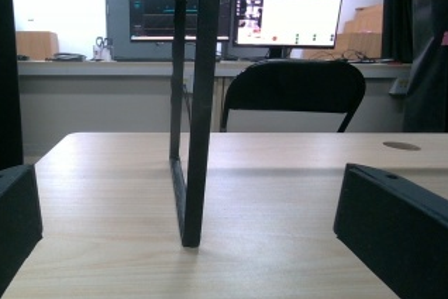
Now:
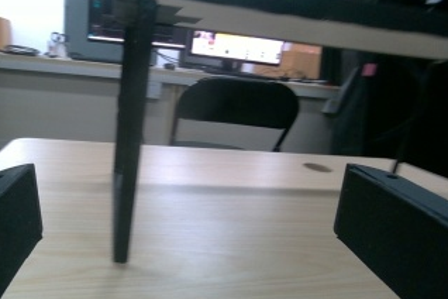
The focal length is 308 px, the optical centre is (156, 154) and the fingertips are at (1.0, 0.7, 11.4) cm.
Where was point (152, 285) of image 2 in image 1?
[228, 270]
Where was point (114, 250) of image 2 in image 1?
[181, 234]
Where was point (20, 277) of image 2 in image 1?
[86, 262]
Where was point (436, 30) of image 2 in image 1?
out of view
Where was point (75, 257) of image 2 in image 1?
[141, 241]
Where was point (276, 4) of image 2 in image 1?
out of view
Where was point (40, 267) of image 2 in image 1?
[105, 251]
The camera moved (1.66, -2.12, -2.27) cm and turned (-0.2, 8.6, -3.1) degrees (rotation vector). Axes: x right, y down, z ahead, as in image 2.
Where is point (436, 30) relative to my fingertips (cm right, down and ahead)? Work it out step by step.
Same point in image 1: out of view, so can't triangulate
Estimated depth ~ 22.7 cm
Right of the camera ~ 20.8 cm
Down from the camera ~ -9.2 cm
Offset = (right, down, depth) - fingertips = (20.8, -9.2, 22.7) - (1.0, 0.7, 11.4) = (19.8, -9.9, 11.3) cm
Is that point where the fingertips would close? no
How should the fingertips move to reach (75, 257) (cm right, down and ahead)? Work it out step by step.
Same point in image 1: (141, 241)
Lens distortion: small
Without the rotation = (141, 241) rotated by (0.2, -8.6, 3.1) degrees = (89, 239)
Parallax in y = 239 - 257 = -18 px
Pixels from centre = 239 - 154 = 85 px
Depth = (focal length * move down - pixels from centre * move ahead) / parallax = (308 * (-2.12) - 85 * (-2.27)) / (-18) = (-652.96 - (-192.95)) / (-18) = -460.01 / (-18) = 25.6 cm
Right of the camera = (x - centre x) * depth / focal length = (75 - 156) * 25.6 / 308 = -6.7 cm
Down from the camera = (y - centre y) * depth / focal length = (257 - 154) * 25.6 / 308 = 8.6 cm
Offset = (right, down, depth) - fingertips = (-6.7, 8.6, 25.6) - (1.0, 0.7, 11.4) = (-7.7, 7.9, 14.2) cm
Is that point where the fingertips would close? no
